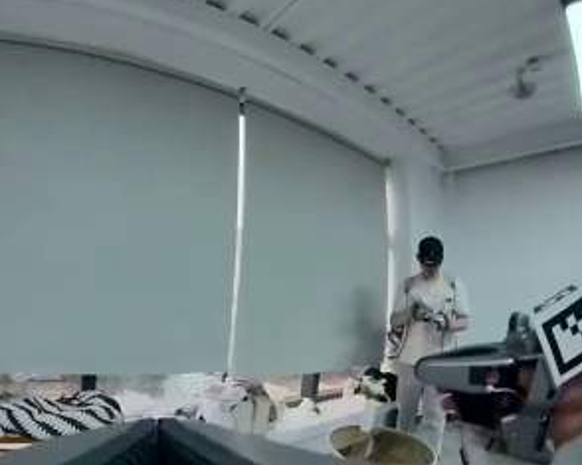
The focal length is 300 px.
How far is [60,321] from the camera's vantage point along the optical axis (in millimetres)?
1056

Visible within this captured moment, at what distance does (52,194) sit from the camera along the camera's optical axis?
111.7 centimetres

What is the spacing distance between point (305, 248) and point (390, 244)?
1.203 meters

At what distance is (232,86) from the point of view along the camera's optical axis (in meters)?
1.967

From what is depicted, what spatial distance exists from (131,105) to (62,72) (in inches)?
17.09

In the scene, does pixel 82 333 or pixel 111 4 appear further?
pixel 111 4

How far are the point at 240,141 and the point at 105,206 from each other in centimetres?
99.5

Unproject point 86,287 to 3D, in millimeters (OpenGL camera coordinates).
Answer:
(-948, -252, -1169)

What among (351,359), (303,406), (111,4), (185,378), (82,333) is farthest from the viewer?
(351,359)

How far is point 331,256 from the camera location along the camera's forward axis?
2.431 metres

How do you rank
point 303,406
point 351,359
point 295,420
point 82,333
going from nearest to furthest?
point 82,333 → point 295,420 → point 303,406 → point 351,359

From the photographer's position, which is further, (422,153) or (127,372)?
(422,153)

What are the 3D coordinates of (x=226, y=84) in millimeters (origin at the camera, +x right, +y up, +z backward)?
(-364, 998, -1934)

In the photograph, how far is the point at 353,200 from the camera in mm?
2724

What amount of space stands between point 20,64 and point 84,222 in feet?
3.205

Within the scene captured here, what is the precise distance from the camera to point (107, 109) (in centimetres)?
137.4

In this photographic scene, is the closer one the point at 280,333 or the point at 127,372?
the point at 127,372

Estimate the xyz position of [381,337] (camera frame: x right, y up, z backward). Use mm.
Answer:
(869, -929, -2840)

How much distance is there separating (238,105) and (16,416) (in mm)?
2119

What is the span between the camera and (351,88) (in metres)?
2.432

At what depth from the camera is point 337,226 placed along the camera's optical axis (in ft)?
8.286

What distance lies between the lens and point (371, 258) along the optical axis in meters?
2.812

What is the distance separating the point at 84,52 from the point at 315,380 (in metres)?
2.721
